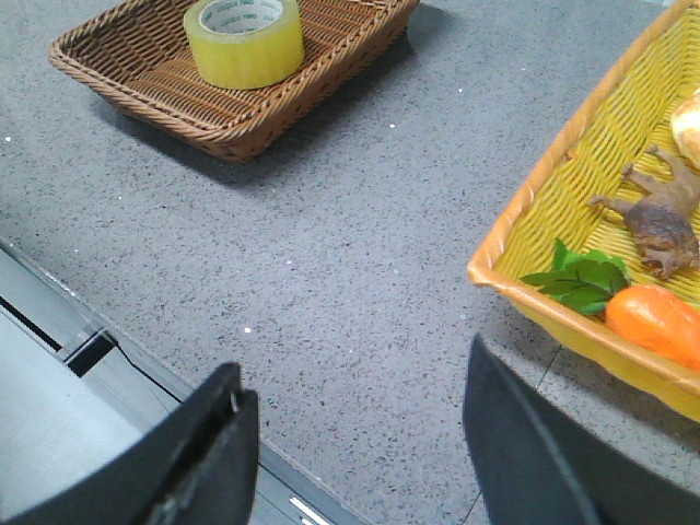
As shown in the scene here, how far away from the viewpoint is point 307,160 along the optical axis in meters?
0.47

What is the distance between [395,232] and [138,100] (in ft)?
0.76

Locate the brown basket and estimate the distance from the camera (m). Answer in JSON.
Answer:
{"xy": [219, 109], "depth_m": 0.511}

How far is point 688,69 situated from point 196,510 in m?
0.56

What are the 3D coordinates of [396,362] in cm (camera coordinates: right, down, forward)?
(3.2, 7.3, 34.7)

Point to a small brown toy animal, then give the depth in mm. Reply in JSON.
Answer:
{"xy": [656, 219], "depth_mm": 356}

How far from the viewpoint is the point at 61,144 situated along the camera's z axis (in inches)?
20.11

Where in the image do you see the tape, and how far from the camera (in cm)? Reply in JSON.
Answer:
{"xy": [244, 38], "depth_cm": 48.9}

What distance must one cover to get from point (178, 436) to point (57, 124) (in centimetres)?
53.9

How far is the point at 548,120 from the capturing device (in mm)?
492

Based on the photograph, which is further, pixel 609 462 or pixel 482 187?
pixel 482 187

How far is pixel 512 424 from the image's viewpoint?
0.282 feet

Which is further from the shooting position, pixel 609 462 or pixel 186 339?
pixel 186 339

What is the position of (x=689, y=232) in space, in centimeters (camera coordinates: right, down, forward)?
(22.1, -1.1, 35.1)

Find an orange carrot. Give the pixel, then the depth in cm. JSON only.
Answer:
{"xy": [656, 323], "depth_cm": 29.7}

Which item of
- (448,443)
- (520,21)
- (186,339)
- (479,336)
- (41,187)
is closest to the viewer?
(448,443)

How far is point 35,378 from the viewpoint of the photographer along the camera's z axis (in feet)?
4.16

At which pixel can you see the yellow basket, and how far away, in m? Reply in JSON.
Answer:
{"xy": [547, 219], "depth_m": 0.352}

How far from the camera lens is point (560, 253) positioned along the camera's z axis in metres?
0.35

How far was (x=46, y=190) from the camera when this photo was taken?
47.1 centimetres

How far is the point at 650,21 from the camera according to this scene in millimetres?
588

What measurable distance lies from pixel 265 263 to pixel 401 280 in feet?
0.34
